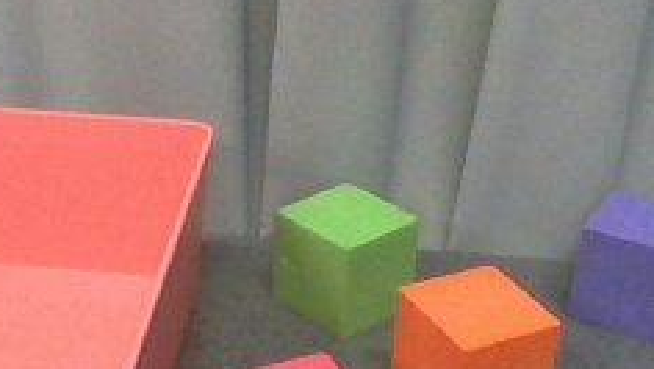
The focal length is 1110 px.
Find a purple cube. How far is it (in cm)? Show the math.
Location: (641, 245)
Edge pixels: (615, 329), (653, 201)
Size in the image = √((653 − 615)² + (329 − 201)²) = 134 px
True size ≈ 7.9 cm
Depth = focal length × true size ÷ size in the image = 1110 × 7.9 ÷ 134 = 65.4 cm
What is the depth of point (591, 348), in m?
0.647
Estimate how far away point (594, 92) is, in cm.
66.3
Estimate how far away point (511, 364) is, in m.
0.547
